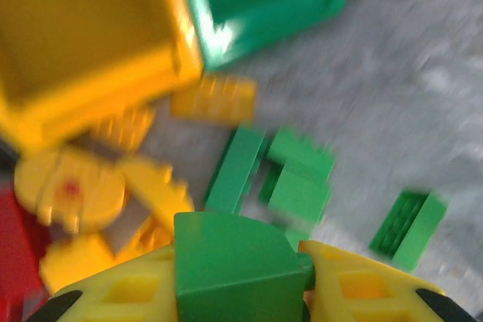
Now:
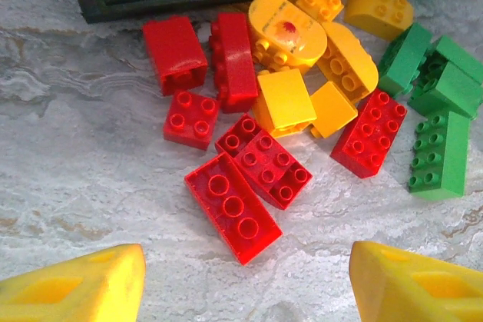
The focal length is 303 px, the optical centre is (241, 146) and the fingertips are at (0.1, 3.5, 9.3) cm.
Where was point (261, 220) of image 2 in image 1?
out of view
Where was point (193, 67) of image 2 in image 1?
out of view
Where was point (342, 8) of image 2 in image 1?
[151, 121]
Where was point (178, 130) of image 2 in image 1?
out of view
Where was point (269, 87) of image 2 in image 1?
[56, 278]
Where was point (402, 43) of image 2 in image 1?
[227, 153]
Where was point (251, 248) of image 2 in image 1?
out of view
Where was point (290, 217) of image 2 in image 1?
out of view
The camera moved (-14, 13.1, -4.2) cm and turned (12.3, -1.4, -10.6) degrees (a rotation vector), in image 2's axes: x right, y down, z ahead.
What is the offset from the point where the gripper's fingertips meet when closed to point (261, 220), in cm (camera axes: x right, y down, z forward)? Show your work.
Match in image 1: out of view, so can't triangulate
Estimated depth: about 18.9 cm
Right of the camera = (x - centre x) * depth / focal length = (261 - 241) * 18.9 / 303 = 1.2 cm
Down from the camera = (y - centre y) * depth / focal length = (220 - 146) * 18.9 / 303 = 4.6 cm
From the fingertips = (right, down, depth) - fingertips = (1.2, 4.6, 18.9) - (0.1, 3.5, 9.3) = (1.1, 1.1, 9.6) cm
Would closing now pinch that exact spot? no
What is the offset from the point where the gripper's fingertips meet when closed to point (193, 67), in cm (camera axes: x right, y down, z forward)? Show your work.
Match in image 1: out of view, so can't triangulate
Estimated depth: about 19.6 cm
Right of the camera = (x - centre x) * depth / focal length = (193 - 241) * 19.6 / 303 = -3.1 cm
Down from the camera = (y - centre y) * depth / focal length = (67 - 146) * 19.6 / 303 = -5.1 cm
From the fingertips = (right, down, depth) - fingertips = (-3.1, -5.1, 19.6) - (0.1, 3.5, 9.3) = (-3.2, -8.6, 10.3) cm
Would closing now pinch that exact spot? no
